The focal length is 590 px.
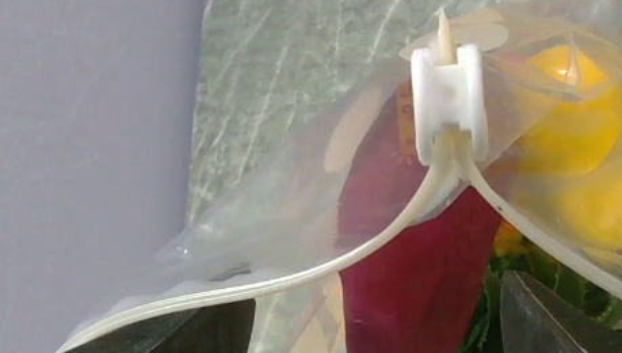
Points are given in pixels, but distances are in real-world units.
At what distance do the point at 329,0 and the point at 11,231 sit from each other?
0.323m

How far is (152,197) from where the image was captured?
596 millimetres

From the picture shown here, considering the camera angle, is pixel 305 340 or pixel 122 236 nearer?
pixel 305 340

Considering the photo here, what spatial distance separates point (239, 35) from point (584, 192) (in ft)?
1.329

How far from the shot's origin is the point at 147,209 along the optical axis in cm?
59.6

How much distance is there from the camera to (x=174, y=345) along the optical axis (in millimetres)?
101

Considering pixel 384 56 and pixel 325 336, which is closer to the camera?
pixel 384 56

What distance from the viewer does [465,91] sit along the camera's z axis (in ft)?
0.391

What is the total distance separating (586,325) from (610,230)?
0.079 m

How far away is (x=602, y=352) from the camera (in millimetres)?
82

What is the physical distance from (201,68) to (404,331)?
452 millimetres

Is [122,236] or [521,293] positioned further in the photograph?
[122,236]

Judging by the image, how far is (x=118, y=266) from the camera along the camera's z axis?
58.6cm

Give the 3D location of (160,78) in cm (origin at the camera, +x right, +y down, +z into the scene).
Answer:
(-13.8, -9.1, 58.4)

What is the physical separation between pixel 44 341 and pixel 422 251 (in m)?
0.492

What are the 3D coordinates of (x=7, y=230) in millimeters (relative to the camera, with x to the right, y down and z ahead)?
(-246, 45, 522)

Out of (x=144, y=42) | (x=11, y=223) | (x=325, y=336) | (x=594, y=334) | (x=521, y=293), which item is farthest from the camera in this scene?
(x=144, y=42)

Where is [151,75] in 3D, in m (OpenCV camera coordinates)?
(-0.145, -0.093, 0.579)

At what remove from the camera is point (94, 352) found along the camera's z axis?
0.094 meters

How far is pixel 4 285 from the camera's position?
20.72 inches

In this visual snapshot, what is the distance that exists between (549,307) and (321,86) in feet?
1.153

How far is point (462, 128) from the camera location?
119 mm

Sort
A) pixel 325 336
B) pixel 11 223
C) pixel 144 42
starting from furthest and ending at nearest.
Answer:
pixel 144 42 → pixel 11 223 → pixel 325 336
